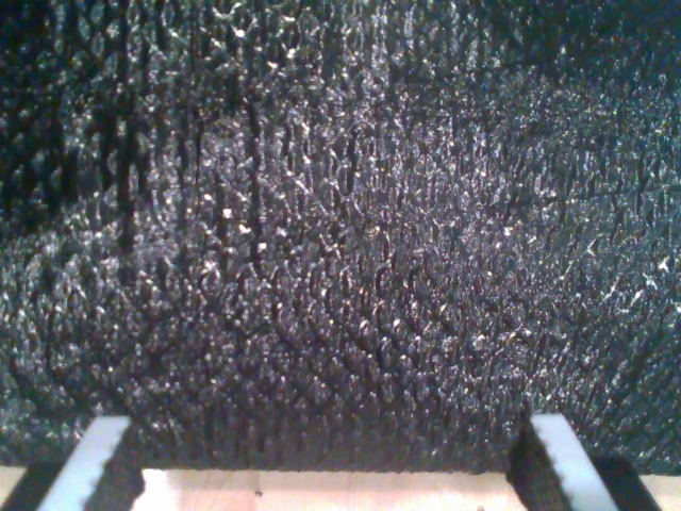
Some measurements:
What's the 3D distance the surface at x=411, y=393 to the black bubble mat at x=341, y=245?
62 mm

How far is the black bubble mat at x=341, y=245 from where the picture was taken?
242 mm

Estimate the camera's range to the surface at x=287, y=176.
240 mm

